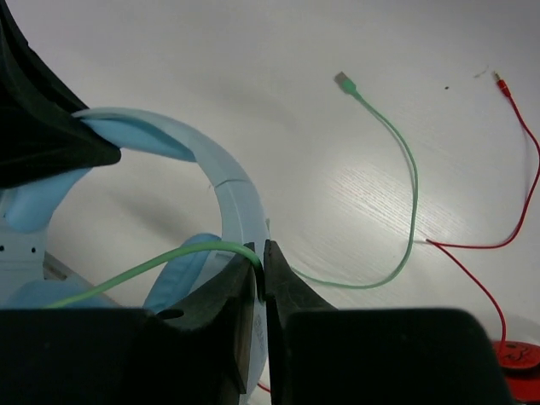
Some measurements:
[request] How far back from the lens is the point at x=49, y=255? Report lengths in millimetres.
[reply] 431 millimeters
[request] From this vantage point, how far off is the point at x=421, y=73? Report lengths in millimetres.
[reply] 437 millimeters
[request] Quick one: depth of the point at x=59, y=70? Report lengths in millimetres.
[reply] 460 millimeters
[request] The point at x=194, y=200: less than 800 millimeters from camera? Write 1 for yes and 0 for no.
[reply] 1
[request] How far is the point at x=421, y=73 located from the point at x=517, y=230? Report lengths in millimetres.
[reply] 230 millimeters
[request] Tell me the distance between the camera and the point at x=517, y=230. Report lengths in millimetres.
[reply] 406 millimeters
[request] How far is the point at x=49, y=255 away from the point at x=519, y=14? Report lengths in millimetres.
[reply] 690 millimeters
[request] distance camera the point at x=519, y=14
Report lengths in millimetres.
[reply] 441 millimeters
